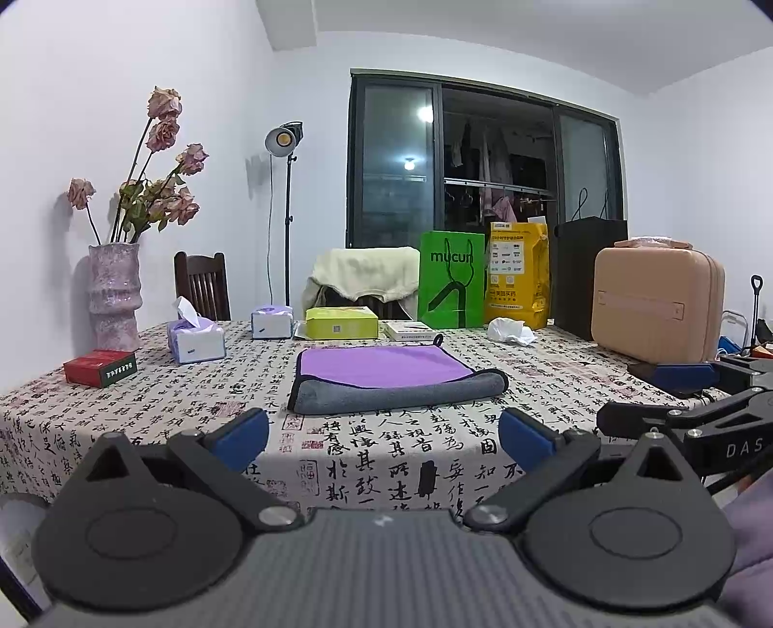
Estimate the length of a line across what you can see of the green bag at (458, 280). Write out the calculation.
Real size ≈ 18.2 cm
Edge pixels: (420, 279), (484, 281)
Apparent size = √((484 − 420)² + (281 − 279)²) = 64 px
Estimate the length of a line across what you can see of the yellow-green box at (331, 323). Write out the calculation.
Real size ≈ 16.9 cm
Edge pixels: (305, 324), (377, 322)
Apparent size = √((377 − 305)² + (324 − 322)²) = 72 px
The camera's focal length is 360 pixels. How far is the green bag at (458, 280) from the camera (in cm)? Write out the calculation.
Depth = focal length × real size / apparent size = 360 × 18.2 / 64 = 102.4 cm
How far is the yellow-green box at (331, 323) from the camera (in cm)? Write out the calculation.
Depth = focal length × real size / apparent size = 360 × 16.9 / 72 = 84.5 cm
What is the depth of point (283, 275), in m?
2.099
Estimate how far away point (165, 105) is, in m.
0.505
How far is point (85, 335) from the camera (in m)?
0.592
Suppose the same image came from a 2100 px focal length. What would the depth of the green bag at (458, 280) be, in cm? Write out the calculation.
Depth = focal length × real size / apparent size = 2100 × 18.2 / 64 = 597.2 cm
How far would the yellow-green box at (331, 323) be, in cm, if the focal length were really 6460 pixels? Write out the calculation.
Depth = focal length × real size / apparent size = 6460 × 16.9 / 72 = 1516.3 cm
